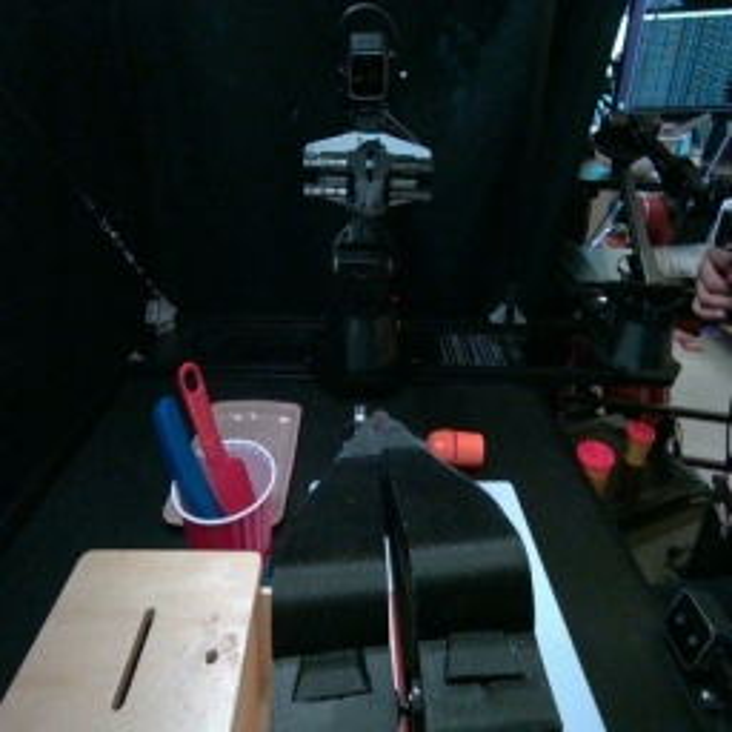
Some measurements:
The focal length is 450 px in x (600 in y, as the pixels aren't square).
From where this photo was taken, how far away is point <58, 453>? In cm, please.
64.3 centimeters
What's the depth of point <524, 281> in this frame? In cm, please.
92.9 centimeters
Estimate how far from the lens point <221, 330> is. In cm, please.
90.5 centimeters
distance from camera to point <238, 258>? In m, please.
0.929 meters
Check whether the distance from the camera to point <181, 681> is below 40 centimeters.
yes
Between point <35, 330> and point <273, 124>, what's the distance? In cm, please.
46.8 centimeters
